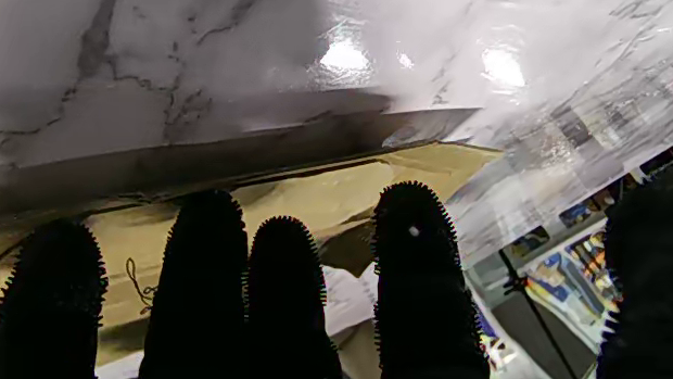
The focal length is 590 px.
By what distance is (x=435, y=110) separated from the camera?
208 mm

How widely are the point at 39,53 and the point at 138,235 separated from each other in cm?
6.4

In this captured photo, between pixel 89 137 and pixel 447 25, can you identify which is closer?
pixel 89 137

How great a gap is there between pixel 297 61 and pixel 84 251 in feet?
0.193

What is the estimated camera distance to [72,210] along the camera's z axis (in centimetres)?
13.6

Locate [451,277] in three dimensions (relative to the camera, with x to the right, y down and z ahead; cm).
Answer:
(2.3, 1.7, 12.4)

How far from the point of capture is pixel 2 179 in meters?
0.114

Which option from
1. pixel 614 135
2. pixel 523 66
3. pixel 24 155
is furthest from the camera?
pixel 614 135

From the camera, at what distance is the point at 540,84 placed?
241 mm

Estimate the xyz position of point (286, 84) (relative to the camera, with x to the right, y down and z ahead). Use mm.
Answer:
(-12, -25, 136)

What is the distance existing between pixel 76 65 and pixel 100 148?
1.18 inches

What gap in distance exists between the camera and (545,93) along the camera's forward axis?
0.850ft

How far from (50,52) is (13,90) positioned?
0.034 feet

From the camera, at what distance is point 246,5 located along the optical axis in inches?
4.04

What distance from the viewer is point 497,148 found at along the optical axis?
1.007 feet

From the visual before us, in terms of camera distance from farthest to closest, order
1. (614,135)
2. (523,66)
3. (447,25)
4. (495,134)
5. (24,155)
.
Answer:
(614,135) → (495,134) → (523,66) → (447,25) → (24,155)

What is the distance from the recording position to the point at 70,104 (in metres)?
0.103

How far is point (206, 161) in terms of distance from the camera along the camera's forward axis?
6.01 inches

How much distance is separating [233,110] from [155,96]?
0.024 meters

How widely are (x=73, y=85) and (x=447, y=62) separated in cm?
11.0

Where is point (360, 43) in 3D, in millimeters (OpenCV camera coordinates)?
(6, -34, 136)

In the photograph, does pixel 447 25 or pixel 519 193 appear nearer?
pixel 447 25

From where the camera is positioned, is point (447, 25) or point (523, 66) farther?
point (523, 66)
